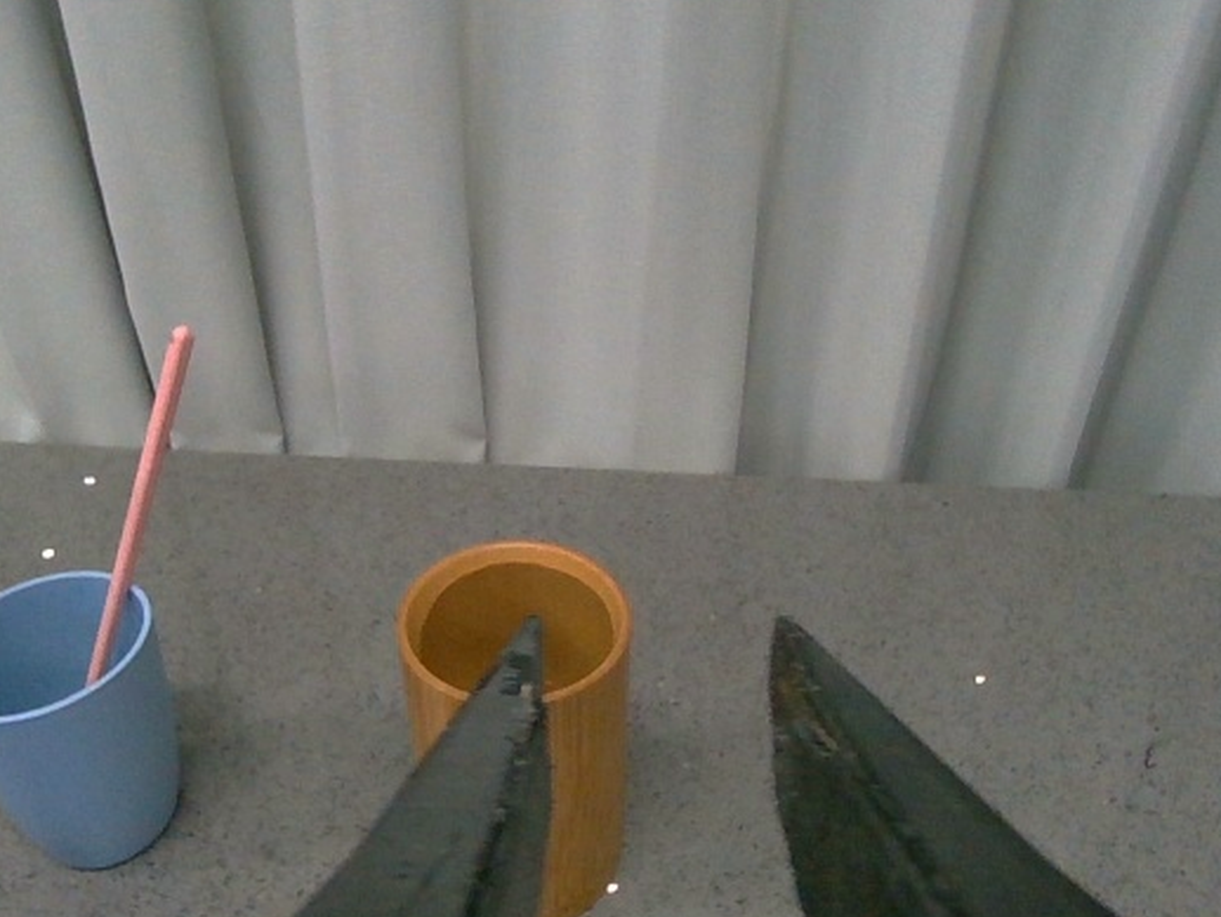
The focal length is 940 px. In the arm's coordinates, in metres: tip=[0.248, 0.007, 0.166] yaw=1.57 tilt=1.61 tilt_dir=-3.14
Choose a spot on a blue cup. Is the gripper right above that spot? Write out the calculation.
Blue cup: pixel (53, 720)
Where the gripper would land: below the picture
Offset right in the picture ≈ -0.195 m
Offset up in the picture ≈ 0.165 m
Picture right, in the arm's axes = (cos(yaw), sin(yaw)) = (cos(1.57), sin(1.57)) = (0.001, 1.000)
Picture up, in the arm's axes = (-sin(yaw), cos(yaw)) = (-1.000, 0.001)
Move = offset right * picture right + offset up * picture up = -0.195 * (0.001, 1.000) + 0.165 * (-1.000, 0.001) = (-0.165, -0.195) m
New position = tip + move = (0.248, 0.007) + (-0.165, -0.195) = (0.083, -0.188) m
Distance to move = sqrt((-0.165)^2 + (-0.195)^2) = 0.255 m
Lined up (within 0.02 m)? 0.255 >= 0.02, so no
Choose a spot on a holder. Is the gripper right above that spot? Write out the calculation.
Holder: pixel (573, 760)
Where the gripper would land: below the picture
Offset right in the picture ≈ -0.010 m
Offset up in the picture ≈ 0.149 m
Picture right, in the arm's axes = (cos(yaw), sin(yaw)) = (cos(1.57), sin(1.57)) = (0.001, 1.000)
Picture up, in the arm's axes = (-sin(yaw), cos(yaw)) = (-1.000, 0.001)
Move = offset right * picture right + offset up * picture up = -0.010 * (0.001, 1.000) + 0.149 * (-1.000, 0.001) = (-0.149, -0.010) m
New position = tip + move = (0.248, 0.007) + (-0.149, -0.010) = (0.099, -0.003) m
Distance to move = sqrt((-0.149)^2 + (-0.010)^2) = 0.149 m
Lined up (within 0.02 m)? 0.149 >= 0.02, so no
